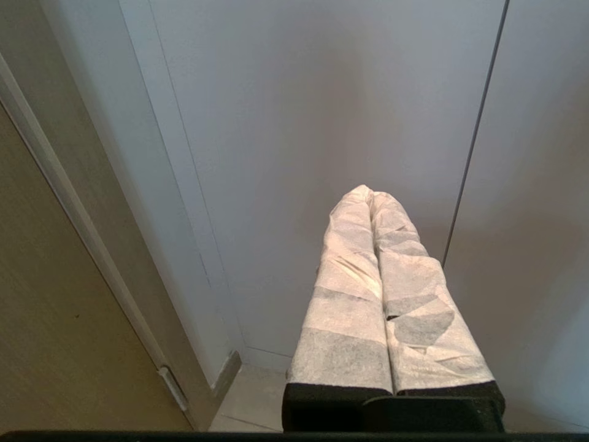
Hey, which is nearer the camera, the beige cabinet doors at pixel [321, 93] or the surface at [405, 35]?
The surface at [405, 35].
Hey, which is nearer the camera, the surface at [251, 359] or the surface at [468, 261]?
The surface at [468, 261].
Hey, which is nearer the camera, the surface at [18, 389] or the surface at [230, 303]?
The surface at [18, 389].
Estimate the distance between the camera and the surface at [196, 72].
About 59 cm.
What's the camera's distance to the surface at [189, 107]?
About 63 cm.
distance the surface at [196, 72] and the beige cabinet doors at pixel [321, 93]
About 18 cm.
